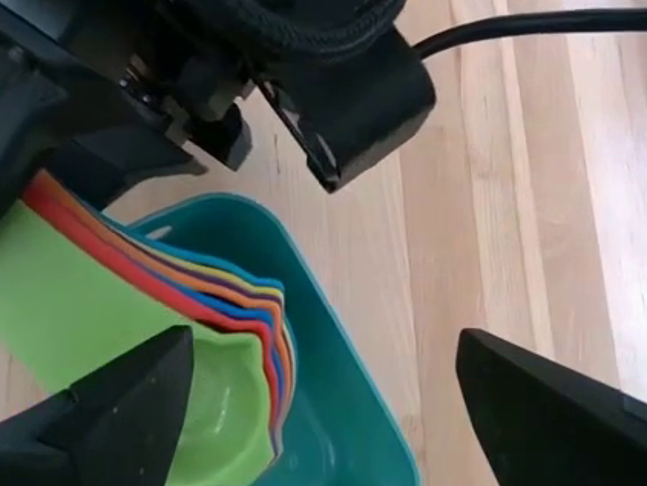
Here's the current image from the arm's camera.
**Question:** Which lies nearer to the arm's fingertips, the green top handle at pixel 20,249 or the nested measuring cups at pixel 226,403? Tell me briefly.
**Answer:** It's the nested measuring cups.

